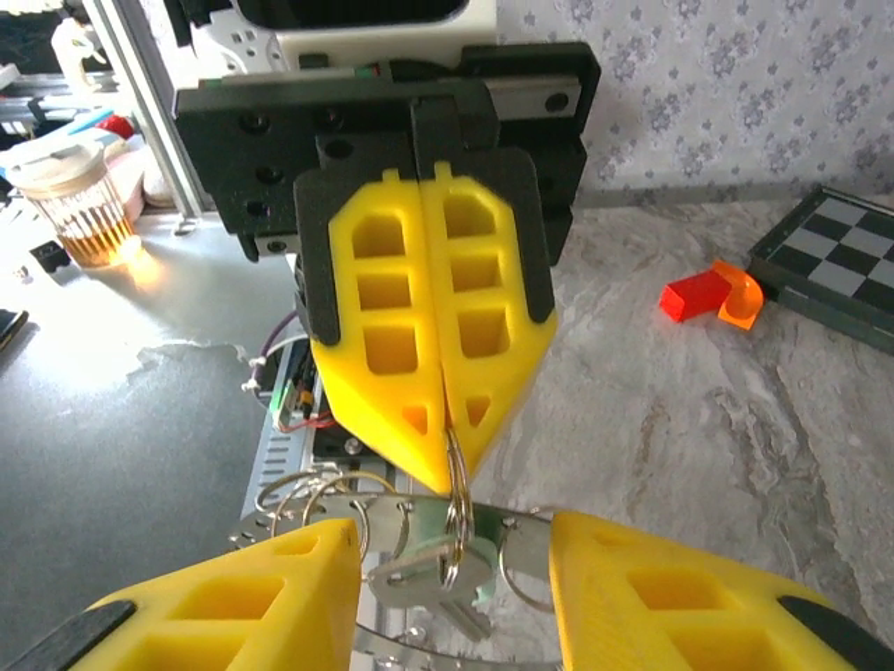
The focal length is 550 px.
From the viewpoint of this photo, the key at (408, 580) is 109 mm away.
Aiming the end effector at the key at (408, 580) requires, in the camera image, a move down.
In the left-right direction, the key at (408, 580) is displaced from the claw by 9 mm to the left.
